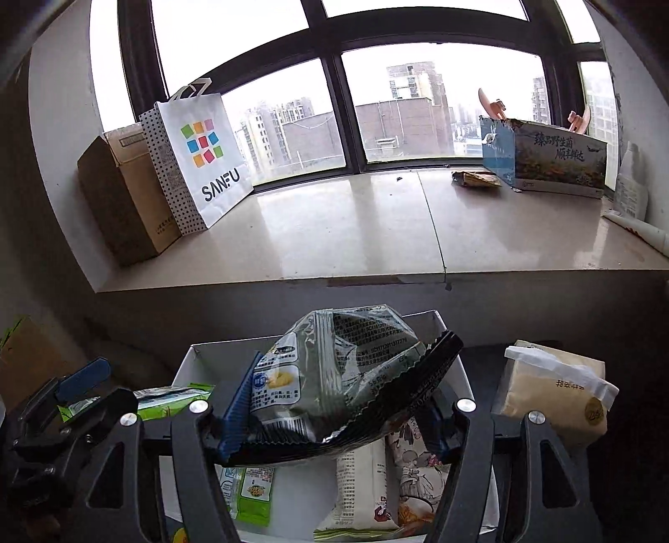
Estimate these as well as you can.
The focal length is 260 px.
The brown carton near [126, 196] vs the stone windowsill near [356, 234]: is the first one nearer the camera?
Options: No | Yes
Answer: No
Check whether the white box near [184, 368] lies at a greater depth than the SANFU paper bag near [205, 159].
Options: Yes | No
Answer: No
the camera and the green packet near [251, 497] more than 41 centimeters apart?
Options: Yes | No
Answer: No
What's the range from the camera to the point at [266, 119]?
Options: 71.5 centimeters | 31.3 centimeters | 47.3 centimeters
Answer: 71.5 centimeters
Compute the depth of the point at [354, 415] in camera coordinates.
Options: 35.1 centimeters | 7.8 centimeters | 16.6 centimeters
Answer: 7.8 centimeters
